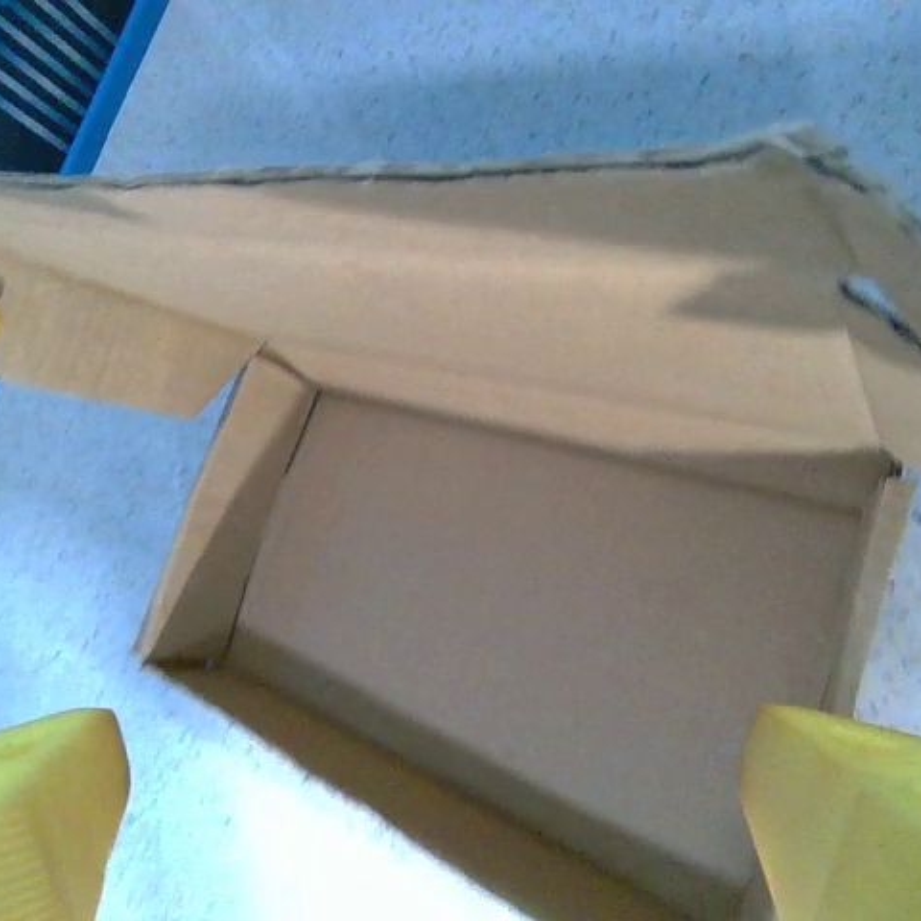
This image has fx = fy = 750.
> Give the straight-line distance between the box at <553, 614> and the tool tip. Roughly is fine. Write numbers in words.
nine inches
